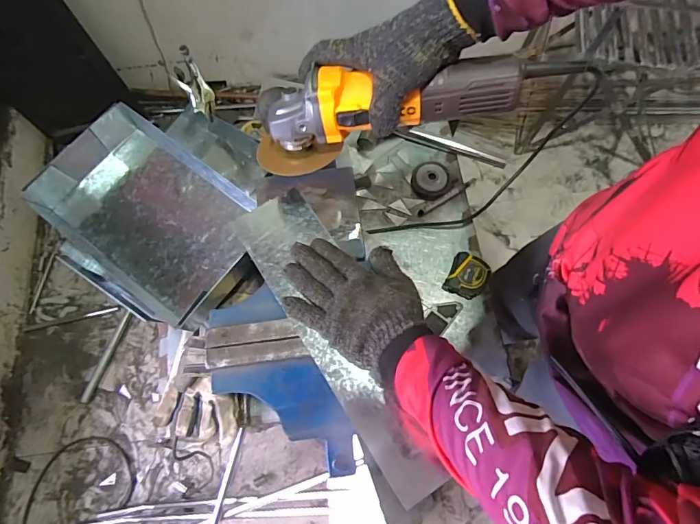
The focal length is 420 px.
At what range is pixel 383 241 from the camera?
2.652ft

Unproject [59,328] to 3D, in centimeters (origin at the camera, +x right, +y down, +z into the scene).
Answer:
(-87.9, 20.0, 127.6)

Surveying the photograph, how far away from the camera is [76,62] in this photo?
1.182 m

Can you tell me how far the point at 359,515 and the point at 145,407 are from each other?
70.6 cm

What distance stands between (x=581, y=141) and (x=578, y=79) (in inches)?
8.92

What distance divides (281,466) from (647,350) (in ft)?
3.651

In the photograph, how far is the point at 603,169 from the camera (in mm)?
1437

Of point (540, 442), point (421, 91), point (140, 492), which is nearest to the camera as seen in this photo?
point (540, 442)

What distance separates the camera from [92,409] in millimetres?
1210

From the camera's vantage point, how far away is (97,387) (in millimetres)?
1233

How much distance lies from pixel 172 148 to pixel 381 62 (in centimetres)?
52.7

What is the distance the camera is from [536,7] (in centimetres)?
35.6

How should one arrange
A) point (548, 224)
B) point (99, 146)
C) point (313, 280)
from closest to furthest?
1. point (313, 280)
2. point (99, 146)
3. point (548, 224)

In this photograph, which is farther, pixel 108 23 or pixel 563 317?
pixel 108 23

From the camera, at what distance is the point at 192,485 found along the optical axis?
1.147 meters

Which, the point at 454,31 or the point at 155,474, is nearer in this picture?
the point at 454,31

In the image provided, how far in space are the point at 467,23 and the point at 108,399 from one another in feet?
4.326

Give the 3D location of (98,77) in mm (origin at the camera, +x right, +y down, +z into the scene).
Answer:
(-762, -561, 1280)

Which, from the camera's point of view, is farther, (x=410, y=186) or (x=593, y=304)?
(x=410, y=186)

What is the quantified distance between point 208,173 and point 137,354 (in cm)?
78.7

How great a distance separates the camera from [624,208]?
1.237 ft

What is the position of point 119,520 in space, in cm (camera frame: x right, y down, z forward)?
(-60.7, 68.2, 111.1)

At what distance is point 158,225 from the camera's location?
744 mm
